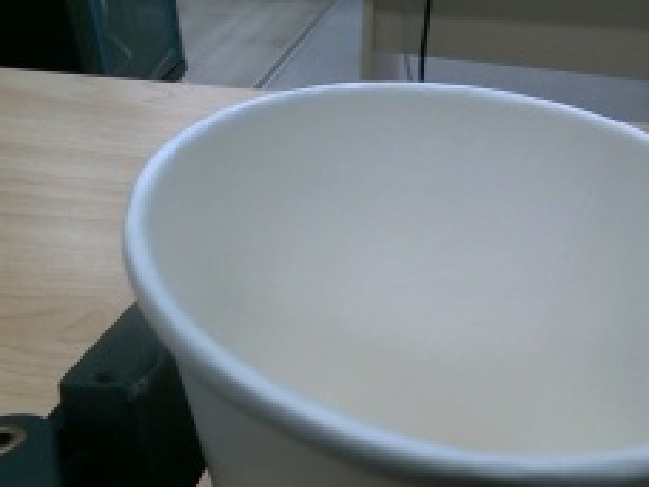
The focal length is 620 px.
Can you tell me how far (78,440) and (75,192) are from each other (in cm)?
19.8

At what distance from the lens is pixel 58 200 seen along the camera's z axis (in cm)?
24.7

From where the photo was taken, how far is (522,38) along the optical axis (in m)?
1.289

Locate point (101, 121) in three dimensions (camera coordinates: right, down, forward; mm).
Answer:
(-106, -58, 307)

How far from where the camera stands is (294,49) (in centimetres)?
240.7

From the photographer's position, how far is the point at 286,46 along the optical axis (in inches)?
95.49

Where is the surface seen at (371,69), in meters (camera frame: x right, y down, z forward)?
(0.110, -0.392, 1.421)

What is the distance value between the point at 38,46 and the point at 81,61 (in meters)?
0.097

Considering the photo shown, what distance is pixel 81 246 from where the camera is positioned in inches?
8.76

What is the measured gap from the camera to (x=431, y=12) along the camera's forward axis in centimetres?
129.3

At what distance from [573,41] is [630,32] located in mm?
113

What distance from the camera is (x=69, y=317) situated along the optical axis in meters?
0.192

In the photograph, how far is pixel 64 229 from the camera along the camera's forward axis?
231 millimetres

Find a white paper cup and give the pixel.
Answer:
[471,363]
